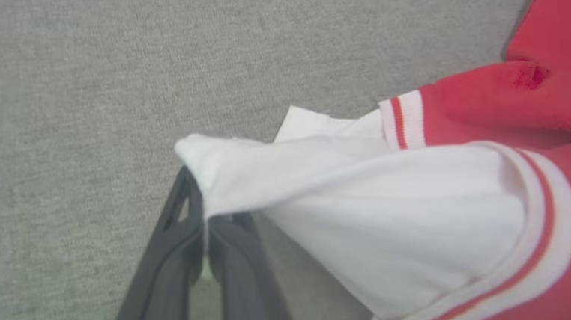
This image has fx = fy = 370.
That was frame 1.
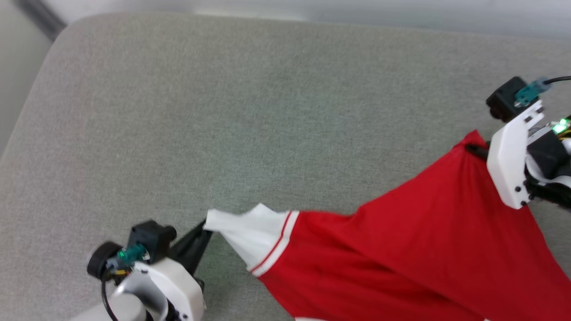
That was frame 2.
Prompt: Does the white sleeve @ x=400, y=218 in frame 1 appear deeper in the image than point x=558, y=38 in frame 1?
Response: No

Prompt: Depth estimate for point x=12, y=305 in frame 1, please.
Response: 0.117 m, roughly.

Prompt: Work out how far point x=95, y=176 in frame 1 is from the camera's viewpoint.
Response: Close to 0.141 m.

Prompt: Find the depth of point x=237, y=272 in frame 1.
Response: 0.071 m or so.

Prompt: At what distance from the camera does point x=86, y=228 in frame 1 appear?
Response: About 0.133 m.

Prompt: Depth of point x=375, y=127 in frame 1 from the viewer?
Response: 0.178 m or so.

